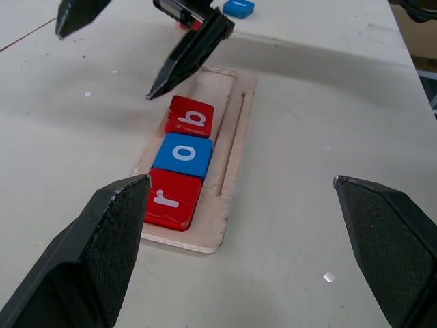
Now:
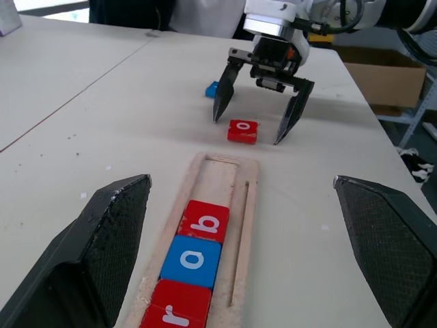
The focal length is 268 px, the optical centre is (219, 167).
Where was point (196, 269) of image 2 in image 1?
[188, 161]
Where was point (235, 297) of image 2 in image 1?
[225, 188]
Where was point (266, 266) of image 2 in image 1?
[257, 167]
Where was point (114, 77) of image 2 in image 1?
out of view
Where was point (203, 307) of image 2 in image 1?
[192, 192]
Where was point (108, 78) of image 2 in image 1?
out of view
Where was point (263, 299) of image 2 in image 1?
[251, 193]
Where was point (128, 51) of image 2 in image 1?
out of view
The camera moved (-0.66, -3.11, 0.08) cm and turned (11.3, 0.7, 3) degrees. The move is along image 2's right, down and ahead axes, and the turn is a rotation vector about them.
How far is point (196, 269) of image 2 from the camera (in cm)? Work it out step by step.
Same point in image 1: (188, 161)
Lens distortion: small
Corrected for the turn = (188, 161) rotated by (-11.3, -0.7, -3) degrees = (185, 216)
Shift in y = 216 - 269 = -53 px
Pixels from centre = 216 - 167 = 49 px
Depth = (focal length * move down - pixels from centre * move ahead) / shift = (268 * (-3.11) - 49 * 0.08) / (-53) = (-833.48 - 3.92) / (-53) = -837.4 / (-53) = 15.8 cm
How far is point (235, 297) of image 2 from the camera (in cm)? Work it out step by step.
Same point in image 1: (225, 188)
Lens distortion: small
Corrected for the turn = (225, 188) rotated by (-11.3, -0.7, -3) degrees = (224, 242)
Shift in y = 242 - 297 = -55 px
Pixels from centre = 242 - 167 = 75 px
Depth = (focal length * move down - pixels from centre * move ahead) / shift = (268 * (-3.11) - 75 * 0.08) / (-55) = (-833.48 - 6) / (-55) = -839.48 / (-55) = 15.3 cm
